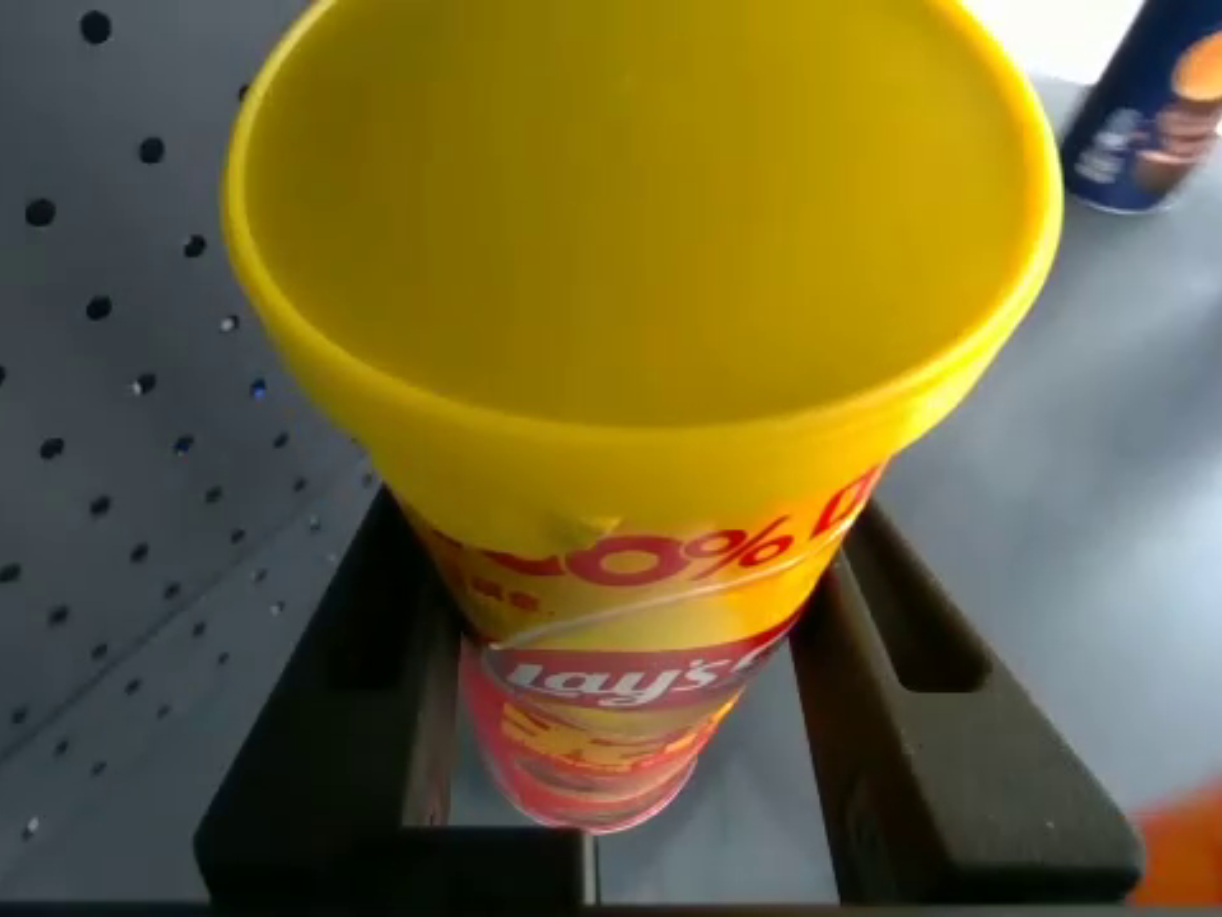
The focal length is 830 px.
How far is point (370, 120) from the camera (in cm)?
6.4
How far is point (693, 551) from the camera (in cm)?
6.5
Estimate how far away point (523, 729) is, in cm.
11.6
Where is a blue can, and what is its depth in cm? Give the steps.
Location: (1141, 138)
Opposite edges: (1117, 51), (1218, 118)
Span in the image = √((1218 − 1117)² + (118 − 51)²) = 121 px
Physical span ≈ 5.7 cm
Depth = focal length × physical span / span in the image = 830 × 5.7 / 121 = 39.1 cm
